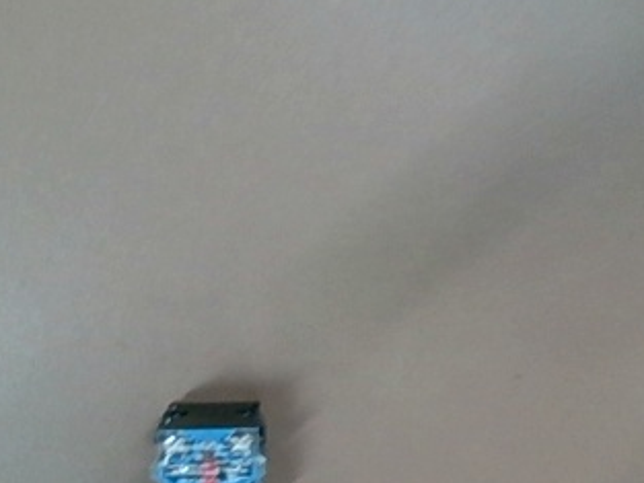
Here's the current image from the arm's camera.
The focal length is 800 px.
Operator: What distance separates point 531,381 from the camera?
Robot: 28.7 centimeters
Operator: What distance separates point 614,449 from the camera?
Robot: 29.2 centimeters
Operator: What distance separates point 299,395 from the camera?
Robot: 28.2 centimeters
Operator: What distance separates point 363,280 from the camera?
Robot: 27.9 centimeters
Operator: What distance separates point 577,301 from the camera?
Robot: 28.5 centimeters
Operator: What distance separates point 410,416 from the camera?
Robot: 28.5 centimeters
